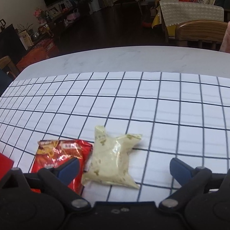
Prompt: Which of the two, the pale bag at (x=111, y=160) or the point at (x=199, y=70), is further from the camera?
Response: point at (x=199, y=70)

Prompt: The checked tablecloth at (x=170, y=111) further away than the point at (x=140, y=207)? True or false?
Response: true

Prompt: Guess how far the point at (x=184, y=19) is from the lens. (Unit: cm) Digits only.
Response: 129.1

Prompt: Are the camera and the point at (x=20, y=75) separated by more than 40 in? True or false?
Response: false

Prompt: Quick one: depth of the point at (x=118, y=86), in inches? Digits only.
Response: 11.8

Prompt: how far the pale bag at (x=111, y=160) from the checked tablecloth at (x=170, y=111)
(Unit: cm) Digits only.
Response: 12.8

